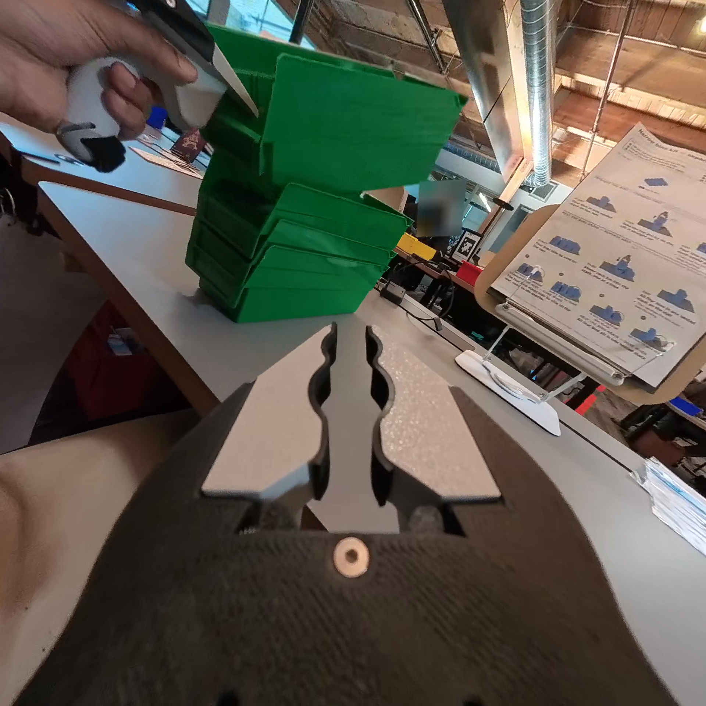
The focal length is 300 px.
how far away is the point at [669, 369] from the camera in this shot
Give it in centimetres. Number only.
44.0
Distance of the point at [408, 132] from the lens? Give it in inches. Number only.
11.9
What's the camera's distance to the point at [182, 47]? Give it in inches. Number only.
8.6
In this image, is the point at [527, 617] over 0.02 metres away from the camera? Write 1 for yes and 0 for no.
1
